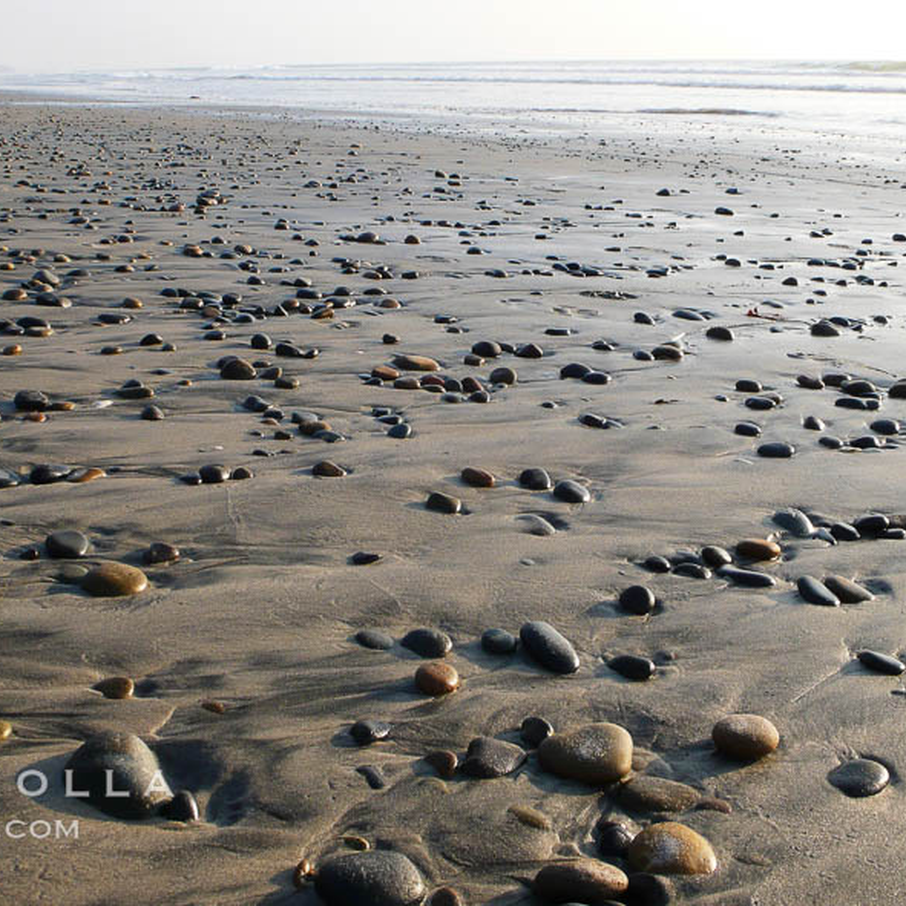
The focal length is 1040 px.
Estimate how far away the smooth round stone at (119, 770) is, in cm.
185.7
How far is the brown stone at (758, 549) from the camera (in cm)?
303.3
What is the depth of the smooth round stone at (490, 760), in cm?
201.6
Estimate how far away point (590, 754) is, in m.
1.996
